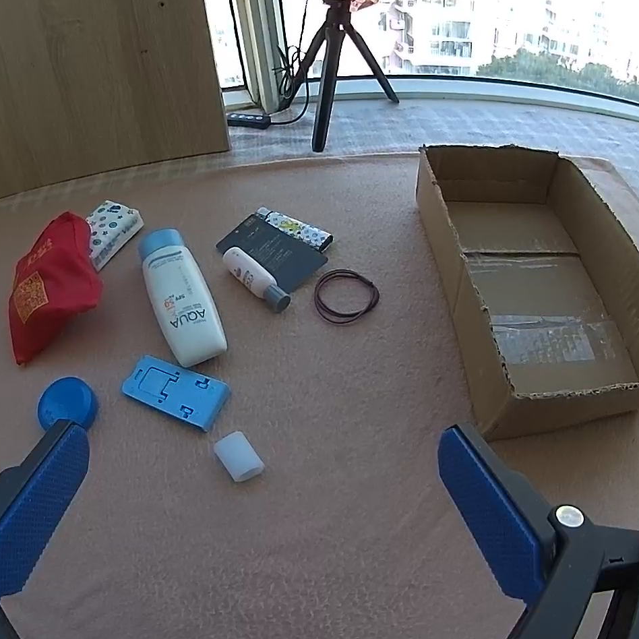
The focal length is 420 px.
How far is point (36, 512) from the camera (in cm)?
7.4
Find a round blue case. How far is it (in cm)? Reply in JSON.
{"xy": [66, 403], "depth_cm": 28.4}
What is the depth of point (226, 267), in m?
0.368
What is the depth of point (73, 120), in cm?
47.7
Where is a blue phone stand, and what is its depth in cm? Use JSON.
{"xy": [176, 391], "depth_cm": 28.7}
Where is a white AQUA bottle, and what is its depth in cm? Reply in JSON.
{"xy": [183, 298], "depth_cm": 31.7}
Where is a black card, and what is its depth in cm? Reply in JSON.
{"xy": [274, 249], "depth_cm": 36.5}
